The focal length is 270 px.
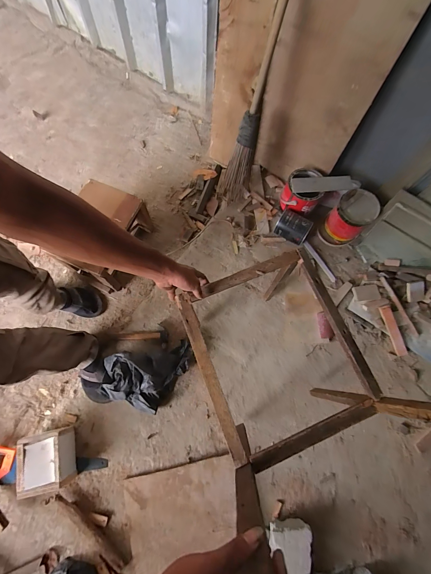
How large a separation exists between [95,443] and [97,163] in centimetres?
119.8

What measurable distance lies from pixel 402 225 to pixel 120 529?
1.435 meters

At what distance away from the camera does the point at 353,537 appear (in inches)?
33.82

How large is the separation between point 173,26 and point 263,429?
5.533 feet

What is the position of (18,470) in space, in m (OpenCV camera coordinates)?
(-0.584, 0.544, 0.804)

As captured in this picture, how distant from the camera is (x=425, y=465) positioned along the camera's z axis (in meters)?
0.920

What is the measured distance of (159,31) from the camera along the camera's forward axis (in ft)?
3.791

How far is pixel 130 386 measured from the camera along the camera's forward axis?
2.833 ft

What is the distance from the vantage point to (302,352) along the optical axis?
3.347ft

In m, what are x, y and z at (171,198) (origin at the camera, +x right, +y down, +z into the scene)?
(-0.201, -0.401, 1.230)

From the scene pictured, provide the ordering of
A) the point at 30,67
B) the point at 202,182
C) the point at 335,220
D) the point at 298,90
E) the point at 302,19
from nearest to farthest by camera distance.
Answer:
the point at 302,19 < the point at 298,90 < the point at 335,220 < the point at 202,182 < the point at 30,67

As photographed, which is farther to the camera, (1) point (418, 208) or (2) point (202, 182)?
(2) point (202, 182)

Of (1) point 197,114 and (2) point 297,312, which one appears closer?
(2) point 297,312

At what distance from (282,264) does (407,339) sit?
73.8 centimetres

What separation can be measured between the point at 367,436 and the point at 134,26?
1.959 m

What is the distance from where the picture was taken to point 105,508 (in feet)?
2.835

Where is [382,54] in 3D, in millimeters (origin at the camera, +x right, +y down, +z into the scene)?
(466, -647, 753)

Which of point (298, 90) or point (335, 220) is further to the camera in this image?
point (335, 220)

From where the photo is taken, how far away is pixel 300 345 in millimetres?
1021

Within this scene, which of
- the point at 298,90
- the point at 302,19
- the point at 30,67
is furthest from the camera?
the point at 30,67

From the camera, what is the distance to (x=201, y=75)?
49.11 inches

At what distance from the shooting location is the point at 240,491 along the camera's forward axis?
1.392 ft

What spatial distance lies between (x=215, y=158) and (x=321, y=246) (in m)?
0.639
